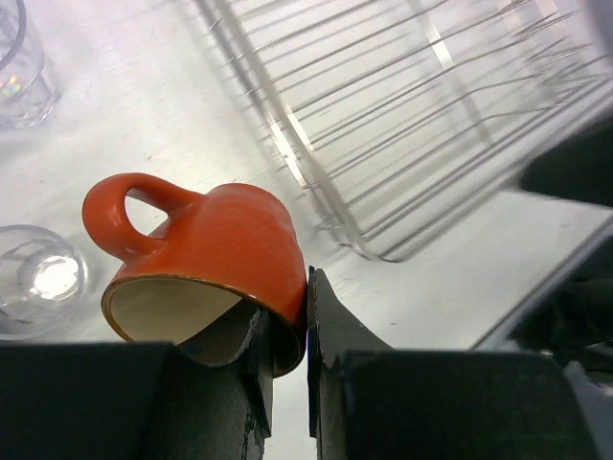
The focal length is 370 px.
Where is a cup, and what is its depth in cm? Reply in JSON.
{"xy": [29, 90], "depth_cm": 27.9}
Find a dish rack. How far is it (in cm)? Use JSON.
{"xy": [397, 107], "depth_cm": 38.1}
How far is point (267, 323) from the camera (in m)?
0.099
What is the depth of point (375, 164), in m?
0.368
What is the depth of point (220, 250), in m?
0.108
